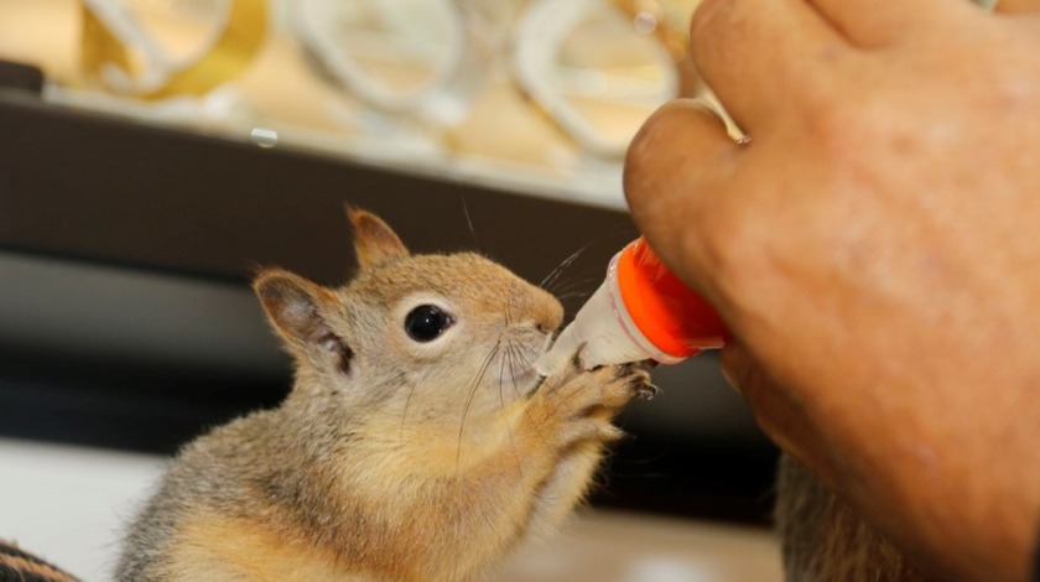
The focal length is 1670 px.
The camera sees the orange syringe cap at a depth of 10.3 in.
